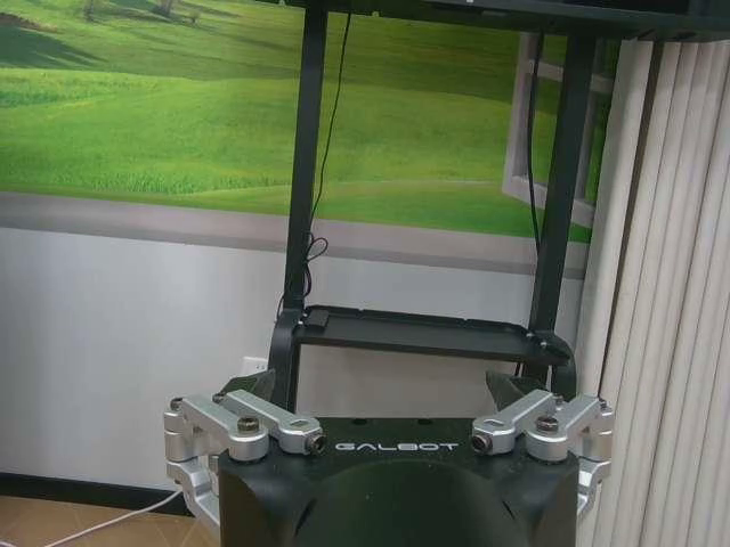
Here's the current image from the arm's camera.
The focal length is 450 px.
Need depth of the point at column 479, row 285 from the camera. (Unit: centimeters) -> The point at column 479, row 285 sits about 103.2 centimeters away.
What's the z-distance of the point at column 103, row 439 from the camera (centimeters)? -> 111.8 centimeters.
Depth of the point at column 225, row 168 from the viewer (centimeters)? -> I'd estimate 101.8 centimeters.
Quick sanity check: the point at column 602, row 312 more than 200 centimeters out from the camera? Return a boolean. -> false
